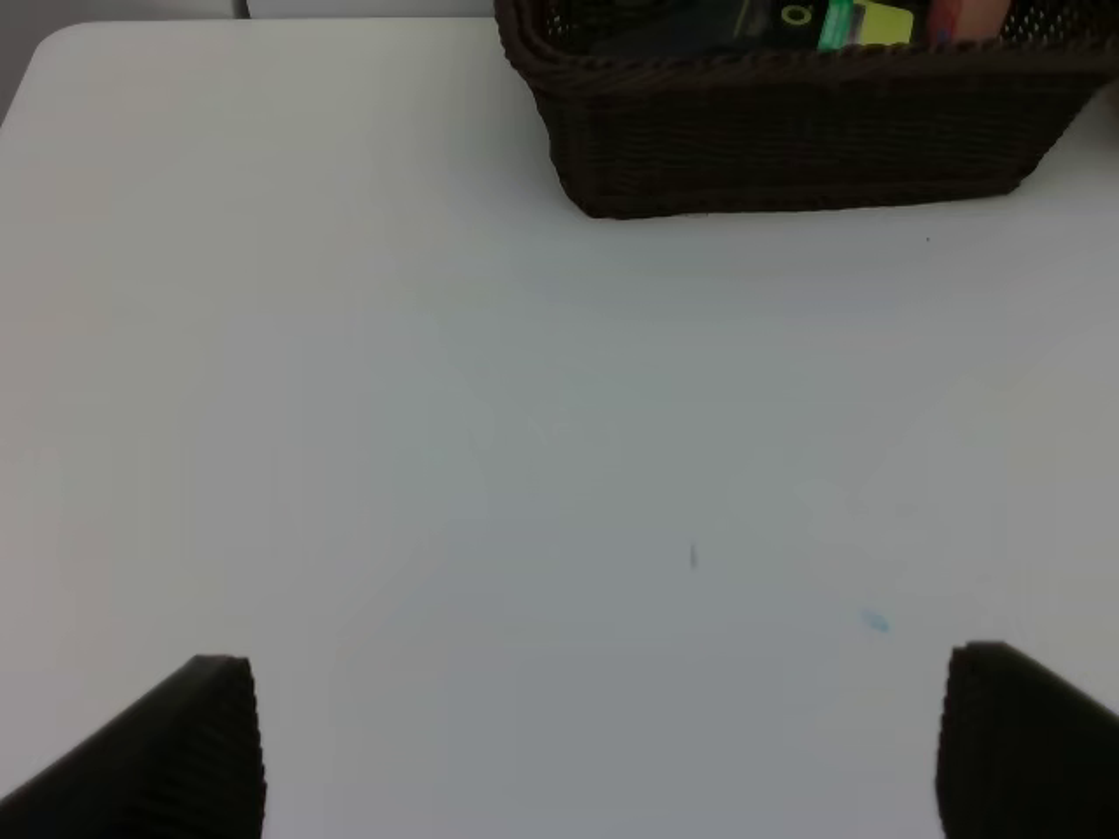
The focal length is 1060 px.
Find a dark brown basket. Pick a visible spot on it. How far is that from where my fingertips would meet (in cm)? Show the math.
Where the fingertips would meet: at (598, 684), depth ≈ 12.4 cm
Dark brown basket: at (787, 131), depth ≈ 48.7 cm
Forward = object depth - fingertip depth = 48.7 - 12.4 = 36.3 cm
Right of the fingertips ≈ 9.6 cm
Down from the fingertips ≈ -16.5 cm
Straight-line distance = √(forward² + right² + down²) = √(36.3² + 9.6² + (-16.5)²) = 41.0 cm
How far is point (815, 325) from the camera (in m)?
0.501
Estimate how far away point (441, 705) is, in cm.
38.7
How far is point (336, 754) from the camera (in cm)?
37.6
